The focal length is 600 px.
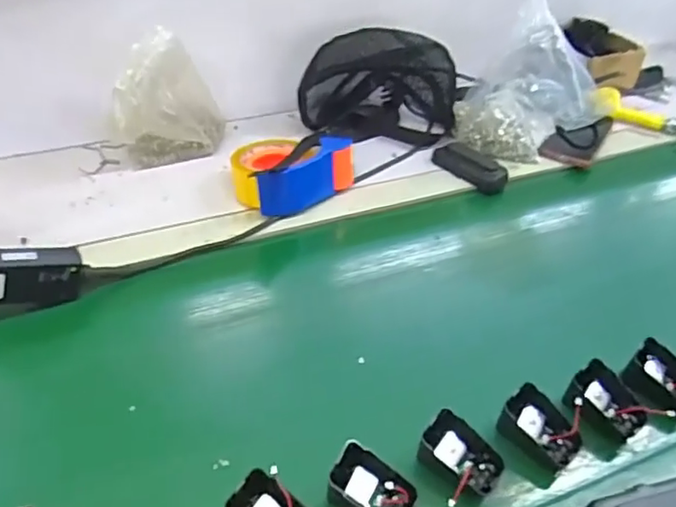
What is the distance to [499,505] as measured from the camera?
1.684 feet

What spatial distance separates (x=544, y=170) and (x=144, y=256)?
58.4 centimetres

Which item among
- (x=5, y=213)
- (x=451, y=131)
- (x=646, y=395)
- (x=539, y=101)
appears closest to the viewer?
(x=646, y=395)

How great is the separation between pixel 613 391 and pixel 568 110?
39.1 centimetres

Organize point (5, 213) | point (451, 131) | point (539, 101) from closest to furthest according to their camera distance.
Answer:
1. point (5, 213)
2. point (539, 101)
3. point (451, 131)

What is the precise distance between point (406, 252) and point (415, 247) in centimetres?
1.2

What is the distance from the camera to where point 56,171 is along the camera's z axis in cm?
81.2

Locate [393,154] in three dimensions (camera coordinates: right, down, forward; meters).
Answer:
(0.081, -0.147, 0.896)

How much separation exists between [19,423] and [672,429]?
653 millimetres

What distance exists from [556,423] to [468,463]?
0.306ft

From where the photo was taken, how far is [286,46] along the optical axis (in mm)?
1540

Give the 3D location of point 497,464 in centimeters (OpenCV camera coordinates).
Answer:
(13.3, 17.6, 50.7)

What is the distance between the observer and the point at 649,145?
3.292 ft

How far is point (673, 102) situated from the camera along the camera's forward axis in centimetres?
111.9

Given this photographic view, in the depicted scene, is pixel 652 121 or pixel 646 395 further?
pixel 652 121

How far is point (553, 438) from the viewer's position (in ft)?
1.752

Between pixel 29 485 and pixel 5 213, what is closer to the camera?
pixel 29 485

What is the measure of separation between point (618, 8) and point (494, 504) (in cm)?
115.8

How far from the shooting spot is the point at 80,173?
32.11 inches

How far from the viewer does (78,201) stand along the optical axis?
2.482 feet

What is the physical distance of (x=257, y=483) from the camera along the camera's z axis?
0.461 metres

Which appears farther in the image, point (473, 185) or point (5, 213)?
point (473, 185)

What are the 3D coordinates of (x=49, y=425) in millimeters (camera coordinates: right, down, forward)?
(-312, 185, 638)
